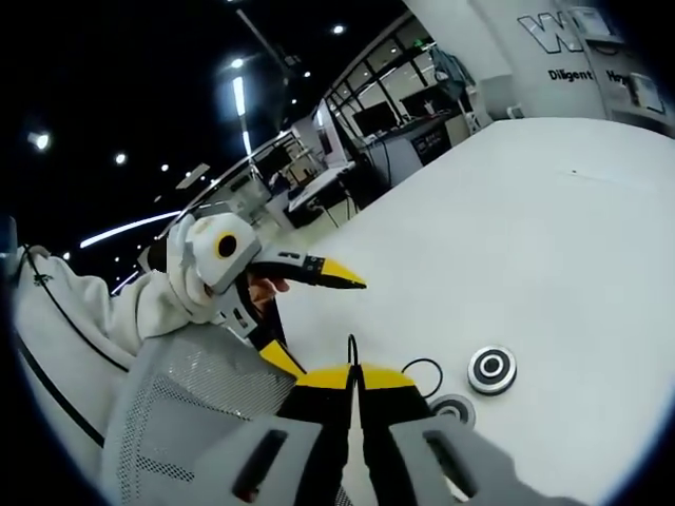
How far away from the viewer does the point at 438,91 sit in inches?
72.45

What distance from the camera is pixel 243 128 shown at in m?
3.493

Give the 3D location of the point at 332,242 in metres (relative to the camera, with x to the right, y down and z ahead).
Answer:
(-0.041, -0.041, 0.560)

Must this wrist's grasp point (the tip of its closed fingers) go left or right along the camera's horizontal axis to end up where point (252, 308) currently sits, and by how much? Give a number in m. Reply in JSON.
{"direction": "left", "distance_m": 0.104}

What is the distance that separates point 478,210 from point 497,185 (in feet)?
0.328

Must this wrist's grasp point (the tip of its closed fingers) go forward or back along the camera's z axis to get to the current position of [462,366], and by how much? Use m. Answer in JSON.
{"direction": "forward", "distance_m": 0.041}

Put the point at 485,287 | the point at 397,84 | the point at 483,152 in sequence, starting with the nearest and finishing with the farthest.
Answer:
the point at 485,287, the point at 483,152, the point at 397,84

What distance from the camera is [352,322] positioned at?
29.7 cm

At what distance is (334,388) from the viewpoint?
77mm

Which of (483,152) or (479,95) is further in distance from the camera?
(479,95)

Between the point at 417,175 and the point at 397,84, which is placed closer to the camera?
the point at 417,175

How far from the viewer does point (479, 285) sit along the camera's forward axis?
0.736 ft

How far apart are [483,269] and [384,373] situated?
0.698 feet

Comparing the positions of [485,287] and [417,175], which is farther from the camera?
[417,175]

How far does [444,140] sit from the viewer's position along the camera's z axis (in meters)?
1.908

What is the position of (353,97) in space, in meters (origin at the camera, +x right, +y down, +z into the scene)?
(0.102, -3.523, 3.936)

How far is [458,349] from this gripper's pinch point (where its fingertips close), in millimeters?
118

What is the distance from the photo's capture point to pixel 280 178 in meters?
3.641

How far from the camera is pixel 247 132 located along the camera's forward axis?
147.74 inches

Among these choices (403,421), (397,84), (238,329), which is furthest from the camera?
(397,84)

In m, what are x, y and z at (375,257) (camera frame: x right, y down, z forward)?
(0.048, -0.003, 0.394)

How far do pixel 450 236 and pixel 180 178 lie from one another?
16.977 feet

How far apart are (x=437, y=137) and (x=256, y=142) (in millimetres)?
4546

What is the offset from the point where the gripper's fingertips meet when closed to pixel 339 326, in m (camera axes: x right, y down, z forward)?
(-0.018, 0.032, 0.178)

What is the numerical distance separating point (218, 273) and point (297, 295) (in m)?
0.256

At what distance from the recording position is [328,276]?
223 millimetres

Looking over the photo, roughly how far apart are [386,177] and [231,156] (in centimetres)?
414.3
